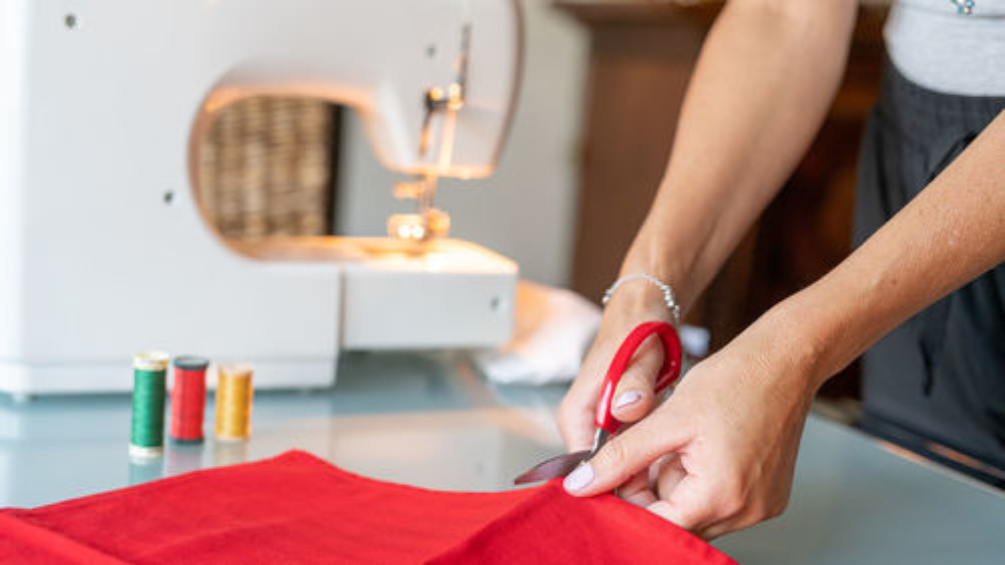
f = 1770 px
**How long would the red thread spool seen at (x=187, y=399) be if I held it up to a ruler?
A) 0.11 m B) 0.06 m**
B

**check: width of the red thread spool seen at (x=187, y=399) < 0.011 m?
A) No B) Yes**
A

**I'm curious how long the thread spool seen at (x=147, y=405) is.
A) 0.07 m B) 0.02 m C) 0.05 m D) 0.03 m**
A

